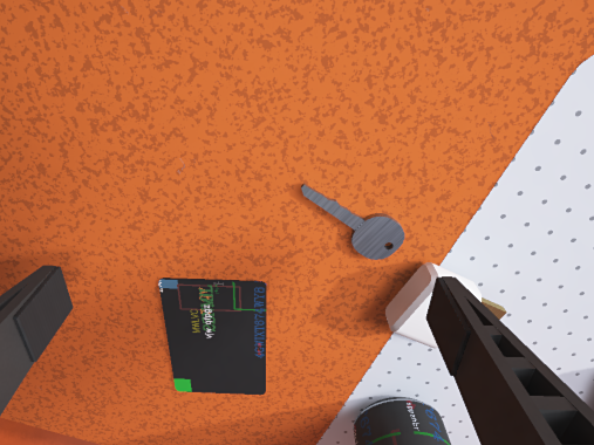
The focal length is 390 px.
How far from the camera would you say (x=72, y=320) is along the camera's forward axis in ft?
0.668

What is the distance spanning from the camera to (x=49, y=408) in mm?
242

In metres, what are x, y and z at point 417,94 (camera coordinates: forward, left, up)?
(0.147, -0.045, 0.049)

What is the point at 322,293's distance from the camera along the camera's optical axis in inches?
7.74

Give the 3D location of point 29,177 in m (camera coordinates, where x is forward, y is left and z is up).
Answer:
(0.160, 0.116, 0.020)

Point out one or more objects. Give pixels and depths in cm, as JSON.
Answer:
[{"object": "key", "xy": [363, 228], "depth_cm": 17.4}, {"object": "card", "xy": [216, 334], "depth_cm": 20.9}, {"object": "plug", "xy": [416, 301], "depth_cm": 17.9}]

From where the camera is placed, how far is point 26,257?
0.182 metres

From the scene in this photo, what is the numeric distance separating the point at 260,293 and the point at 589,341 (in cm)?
17.4

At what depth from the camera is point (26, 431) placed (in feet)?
1.810

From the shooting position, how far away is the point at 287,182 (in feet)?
0.539

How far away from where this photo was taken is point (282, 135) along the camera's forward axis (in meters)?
0.154

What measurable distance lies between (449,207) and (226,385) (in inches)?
6.30

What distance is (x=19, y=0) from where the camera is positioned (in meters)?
0.125

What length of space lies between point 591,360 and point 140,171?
25.3 centimetres
